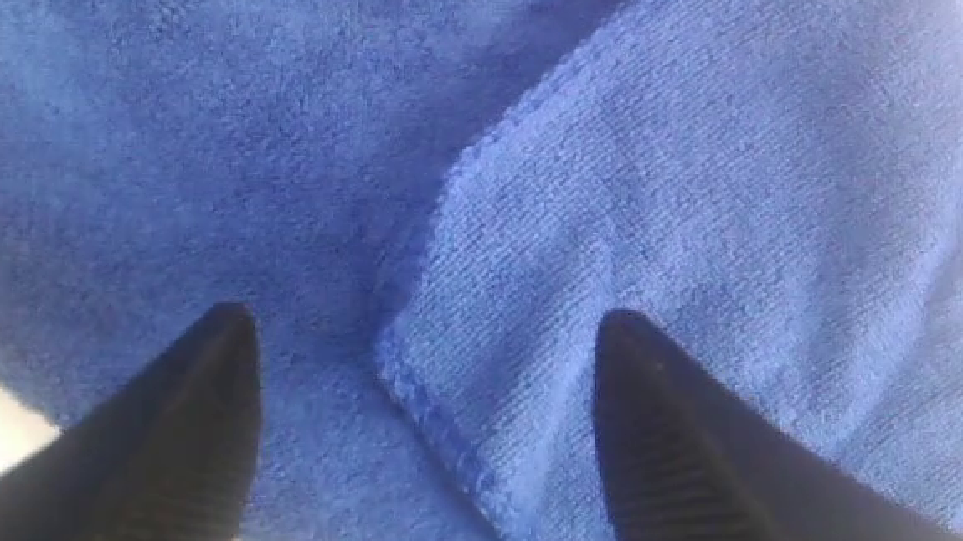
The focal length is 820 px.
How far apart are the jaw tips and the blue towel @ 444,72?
5.3 cm away.
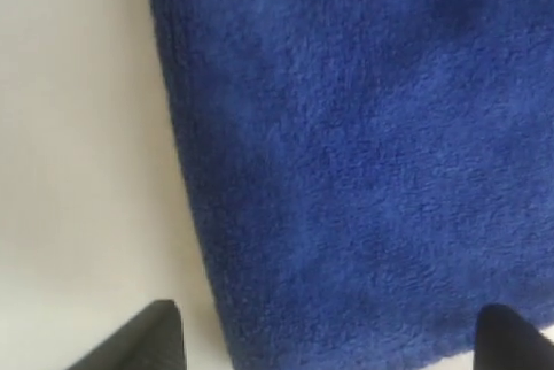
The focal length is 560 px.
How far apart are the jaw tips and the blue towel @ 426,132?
5.8 cm away.
